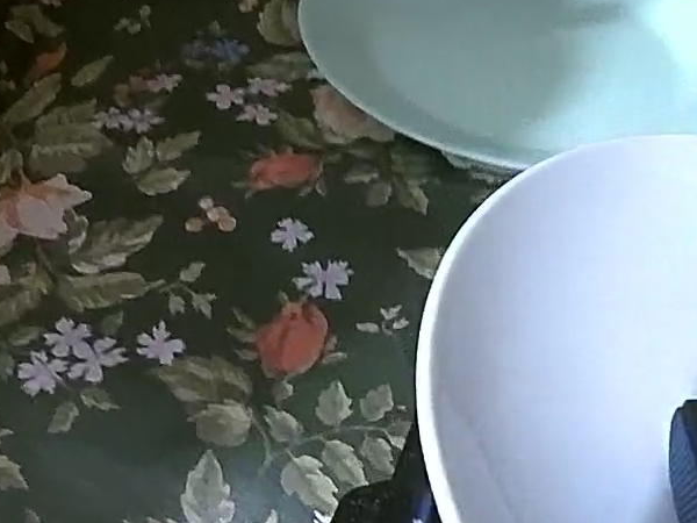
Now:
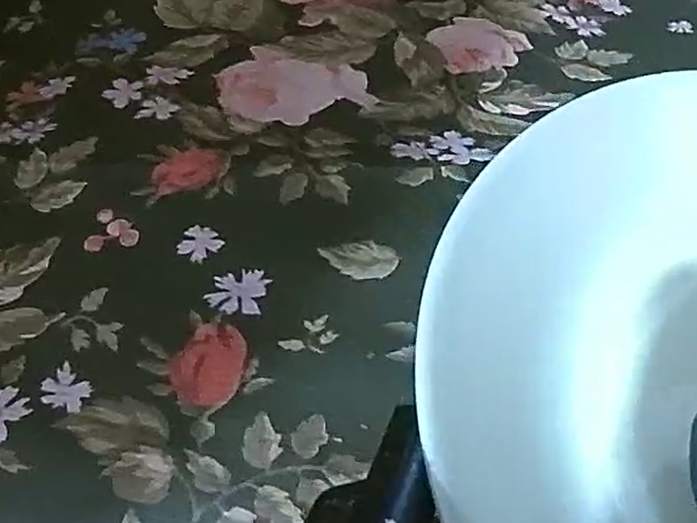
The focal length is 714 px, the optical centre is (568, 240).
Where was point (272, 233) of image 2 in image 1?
[357, 231]
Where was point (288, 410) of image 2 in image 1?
[360, 380]
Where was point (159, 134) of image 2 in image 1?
[258, 136]
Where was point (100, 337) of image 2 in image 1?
[195, 304]
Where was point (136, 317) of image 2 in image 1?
[229, 291]
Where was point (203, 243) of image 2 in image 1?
[294, 234]
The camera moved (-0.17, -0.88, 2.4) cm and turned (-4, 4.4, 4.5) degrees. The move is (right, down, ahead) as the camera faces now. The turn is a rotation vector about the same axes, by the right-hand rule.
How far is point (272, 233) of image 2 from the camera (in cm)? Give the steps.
In image 1: (357, 231)
Lens distortion: too large to triangulate
Depth ≈ 16.9 cm
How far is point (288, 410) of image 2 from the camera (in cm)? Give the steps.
In image 1: (360, 380)
Lens distortion: too large to triangulate
Depth ≈ 13.8 cm
